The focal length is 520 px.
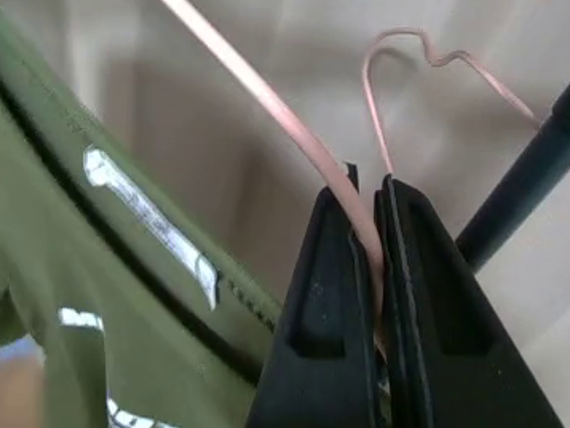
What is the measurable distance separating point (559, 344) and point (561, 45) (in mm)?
500

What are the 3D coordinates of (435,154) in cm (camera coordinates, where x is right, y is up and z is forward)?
(14.3, 5.6, 48.6)

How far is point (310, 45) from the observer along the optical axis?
1.337ft

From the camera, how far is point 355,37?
0.396 m

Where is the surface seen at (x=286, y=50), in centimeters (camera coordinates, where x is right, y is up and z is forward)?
(0.2, 12.9, 41.5)

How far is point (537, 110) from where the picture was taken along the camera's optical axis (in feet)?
1.393

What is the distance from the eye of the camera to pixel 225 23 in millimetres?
405

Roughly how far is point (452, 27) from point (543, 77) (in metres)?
0.088

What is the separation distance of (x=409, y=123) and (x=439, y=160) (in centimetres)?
5.5

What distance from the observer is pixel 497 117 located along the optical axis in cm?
44.2

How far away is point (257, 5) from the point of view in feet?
1.268

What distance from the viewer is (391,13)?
14.81 inches

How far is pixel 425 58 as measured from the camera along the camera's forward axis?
0.405m

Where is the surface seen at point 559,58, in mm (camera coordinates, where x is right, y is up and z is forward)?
(211, 119, 383)

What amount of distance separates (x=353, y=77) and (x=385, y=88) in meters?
0.030

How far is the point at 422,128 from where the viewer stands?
464 mm
